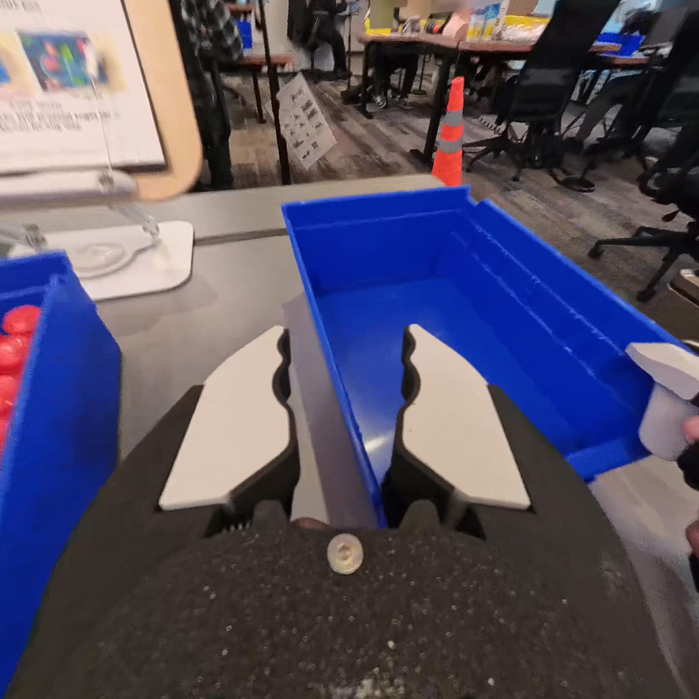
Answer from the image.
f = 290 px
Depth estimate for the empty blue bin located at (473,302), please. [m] 0.346
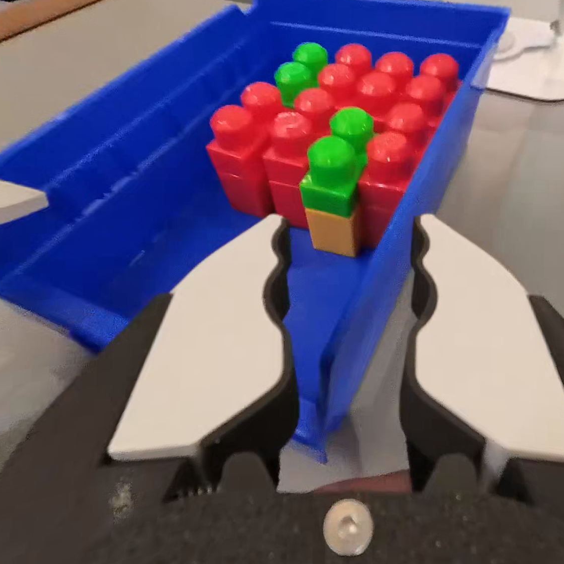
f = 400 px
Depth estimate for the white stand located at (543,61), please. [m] 0.362
